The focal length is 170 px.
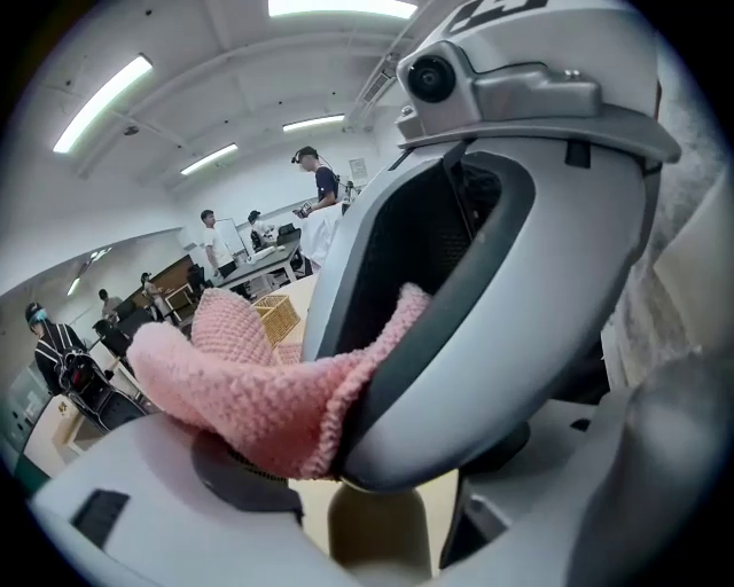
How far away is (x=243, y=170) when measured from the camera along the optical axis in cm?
316.6

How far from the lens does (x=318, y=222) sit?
3.825ft

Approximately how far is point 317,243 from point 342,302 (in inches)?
48.90

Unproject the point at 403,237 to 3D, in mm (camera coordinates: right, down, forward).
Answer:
(17, -28, 77)

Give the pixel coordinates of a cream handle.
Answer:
(373, 533)

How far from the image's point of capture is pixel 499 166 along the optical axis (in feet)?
0.135

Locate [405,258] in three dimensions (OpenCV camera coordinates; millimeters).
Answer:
(19, -19, 80)

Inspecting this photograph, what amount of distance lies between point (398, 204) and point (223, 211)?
536.6 centimetres

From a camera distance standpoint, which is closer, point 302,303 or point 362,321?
point 362,321

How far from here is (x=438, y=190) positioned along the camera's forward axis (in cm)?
6.8

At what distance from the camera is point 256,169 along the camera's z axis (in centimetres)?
326.7

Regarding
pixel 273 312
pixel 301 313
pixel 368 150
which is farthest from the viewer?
pixel 368 150

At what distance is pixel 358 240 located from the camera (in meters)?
0.069

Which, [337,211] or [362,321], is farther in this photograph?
[337,211]

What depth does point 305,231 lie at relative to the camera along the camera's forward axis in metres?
1.251

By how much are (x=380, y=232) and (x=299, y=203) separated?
4.898 metres

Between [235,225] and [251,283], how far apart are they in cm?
172.3

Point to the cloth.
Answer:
(247, 378)

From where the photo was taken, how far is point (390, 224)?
7.2 cm
